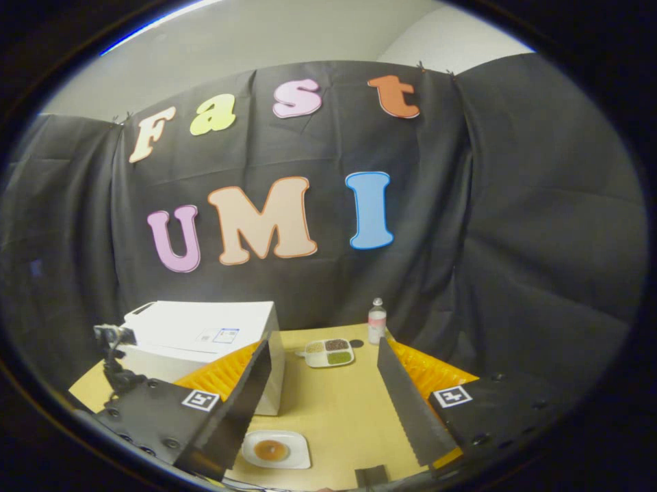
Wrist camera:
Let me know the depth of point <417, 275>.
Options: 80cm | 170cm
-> 80cm
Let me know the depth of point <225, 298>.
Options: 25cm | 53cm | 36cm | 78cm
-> 78cm
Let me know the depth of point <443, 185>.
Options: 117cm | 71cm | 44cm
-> 71cm
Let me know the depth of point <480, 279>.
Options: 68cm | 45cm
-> 68cm
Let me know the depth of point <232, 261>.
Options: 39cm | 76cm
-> 76cm
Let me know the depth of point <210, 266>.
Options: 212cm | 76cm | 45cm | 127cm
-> 76cm
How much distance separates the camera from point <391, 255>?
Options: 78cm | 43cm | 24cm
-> 78cm
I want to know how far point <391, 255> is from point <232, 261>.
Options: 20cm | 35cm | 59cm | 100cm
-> 59cm
